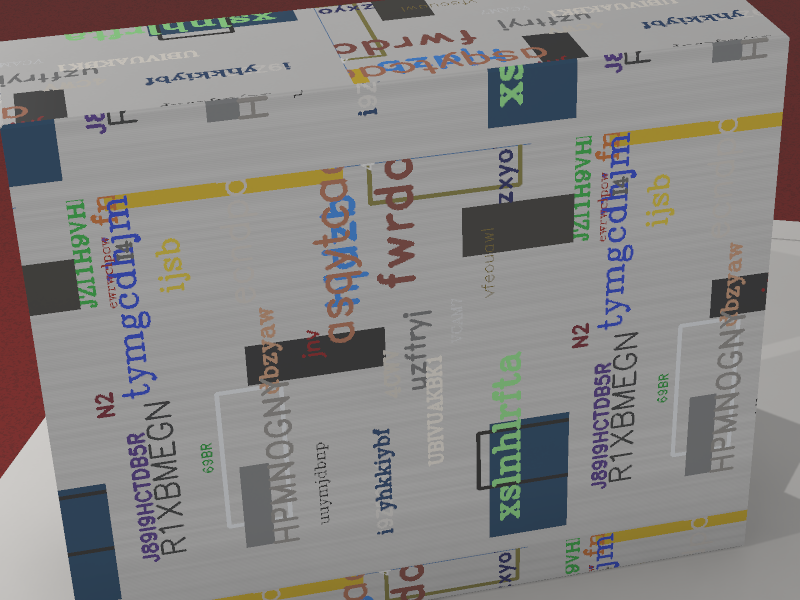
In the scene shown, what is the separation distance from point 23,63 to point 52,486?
0.569 feet

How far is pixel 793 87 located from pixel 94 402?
1342mm

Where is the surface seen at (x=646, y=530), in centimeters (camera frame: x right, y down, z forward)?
(7.3, 6.9, 51.2)

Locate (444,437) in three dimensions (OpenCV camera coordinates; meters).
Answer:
(0.012, 0.038, 0.479)

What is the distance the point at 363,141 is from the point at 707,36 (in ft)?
0.31

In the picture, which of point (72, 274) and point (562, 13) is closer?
point (72, 274)

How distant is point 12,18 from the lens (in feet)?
6.28

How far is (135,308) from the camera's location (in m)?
0.44

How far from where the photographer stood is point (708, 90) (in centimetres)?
44.4

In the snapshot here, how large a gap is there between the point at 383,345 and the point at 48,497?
0.15 meters

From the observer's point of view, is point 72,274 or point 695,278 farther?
point 695,278

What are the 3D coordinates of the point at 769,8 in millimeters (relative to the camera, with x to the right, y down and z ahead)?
(403, -318, 1873)

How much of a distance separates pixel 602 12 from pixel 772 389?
0.19 metres

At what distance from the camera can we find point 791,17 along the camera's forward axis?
1848 millimetres

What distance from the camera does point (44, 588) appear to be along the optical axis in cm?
51.7

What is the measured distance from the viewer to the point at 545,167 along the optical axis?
0.44 m

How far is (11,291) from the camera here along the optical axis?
1.38 m

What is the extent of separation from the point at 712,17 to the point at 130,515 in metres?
0.20

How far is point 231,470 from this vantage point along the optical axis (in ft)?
1.53

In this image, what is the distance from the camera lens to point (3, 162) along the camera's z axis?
5.207ft
